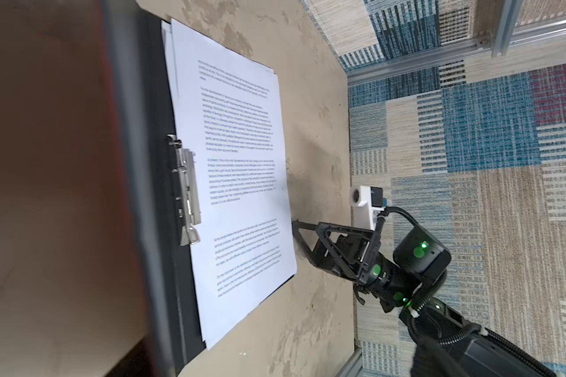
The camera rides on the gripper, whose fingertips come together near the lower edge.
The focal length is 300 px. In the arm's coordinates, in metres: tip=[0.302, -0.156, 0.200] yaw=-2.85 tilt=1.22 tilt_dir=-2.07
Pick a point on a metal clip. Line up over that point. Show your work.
Metal clip: at (183, 170)
Where the gripper would land: (19, 321)
Offset right in the image ≈ 0.103 m
Offset up in the image ≈ 0.114 m
Image right, in the arm's axes = (cos(yaw), sin(yaw)) = (cos(-2.85), sin(-2.85)) = (-0.958, -0.287)
Image up, in the arm's axes = (-sin(yaw), cos(yaw)) = (0.287, -0.958)
Move = offset right × image right + offset up × image up = 0.103 × (-0.958, -0.287) + 0.114 × (0.287, -0.958) = (-0.066, -0.139) m
Goal = tip + move = (0.302, -0.156) + (-0.066, -0.139) = (0.236, -0.295) m
Distance to move = √((-0.066)² + (-0.139)²) = 0.154 m
Lined up to begin with (within 0.02 m)? 0.154 ≥ 0.02, so no
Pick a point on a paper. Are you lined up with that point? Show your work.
Paper: at (224, 91)
Where the gripper would land: (19, 321)
Offset right in the image ≈ 0.149 m
Offset up in the image ≈ 0.219 m
Image right, in the arm's axes = (cos(yaw), sin(yaw)) = (cos(-2.85), sin(-2.85)) = (-0.958, -0.287)
Image up, in the arm's axes = (-sin(yaw), cos(yaw)) = (0.287, -0.958)
Move = offset right × image right + offset up × image up = 0.149 × (-0.958, -0.287) + 0.219 × (0.287, -0.958) = (-0.080, -0.253) m
Goal = tip + move = (0.302, -0.156) + (-0.080, -0.253) = (0.222, -0.409) m
Distance to move = √((-0.080)² + (-0.253)²) = 0.265 m
Lined up (within 0.02 m)? 0.265 ≥ 0.02, so no
